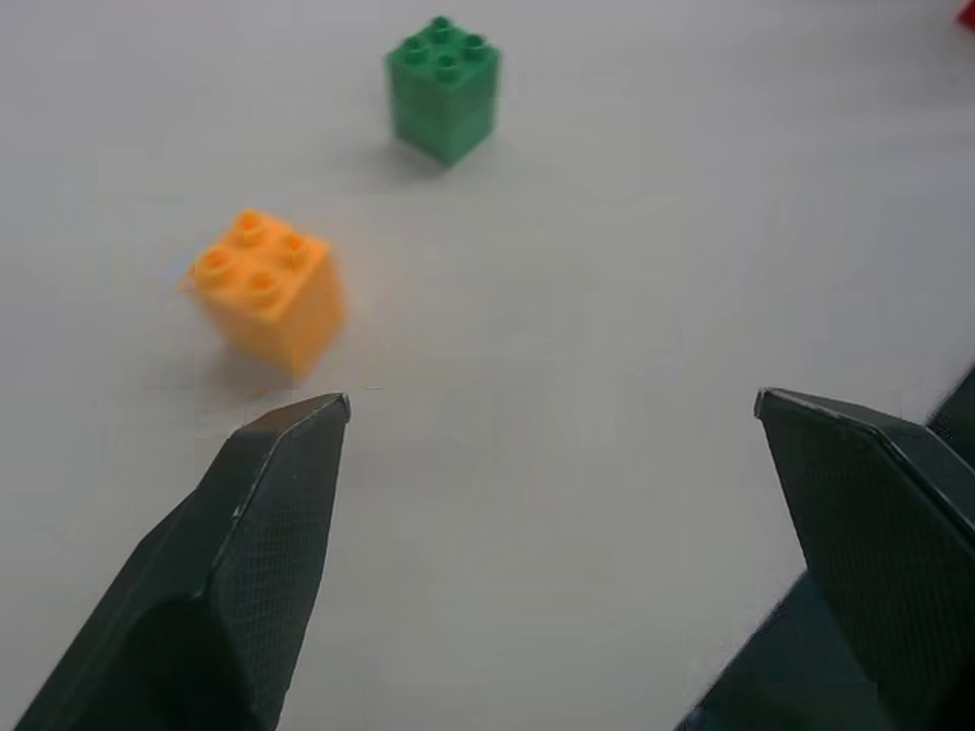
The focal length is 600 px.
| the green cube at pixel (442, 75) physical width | 4.5 cm |
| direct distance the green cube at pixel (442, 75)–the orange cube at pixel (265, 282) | 9.6 cm |
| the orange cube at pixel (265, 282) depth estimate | 16.5 cm |
